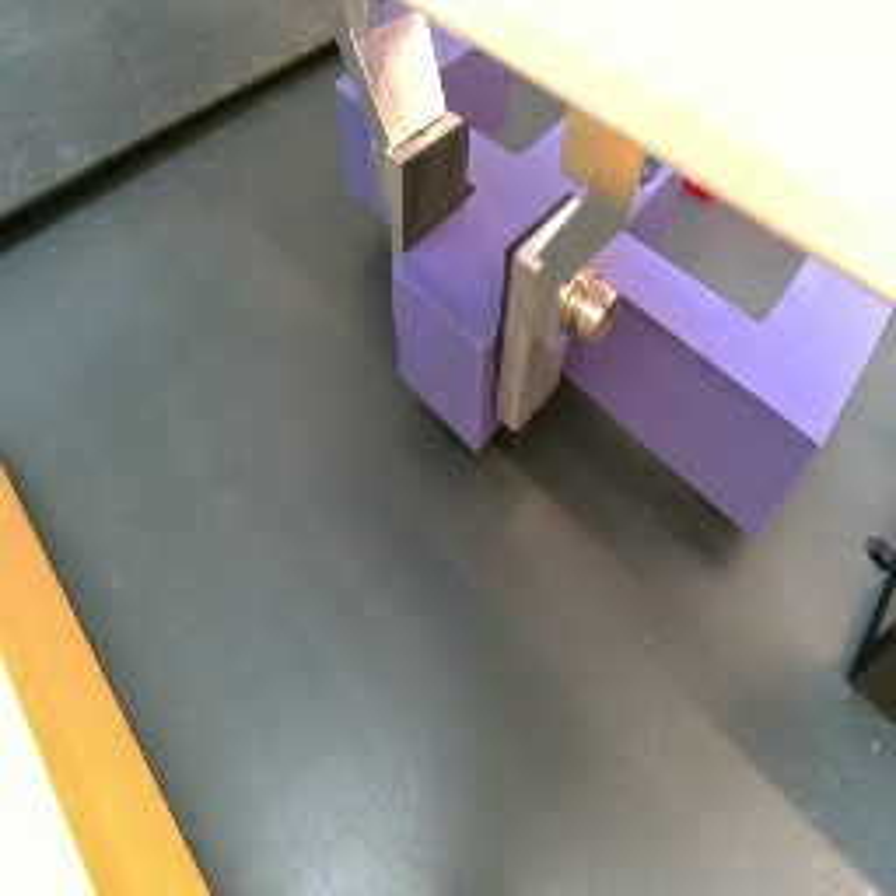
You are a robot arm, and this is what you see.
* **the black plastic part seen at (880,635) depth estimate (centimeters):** 12
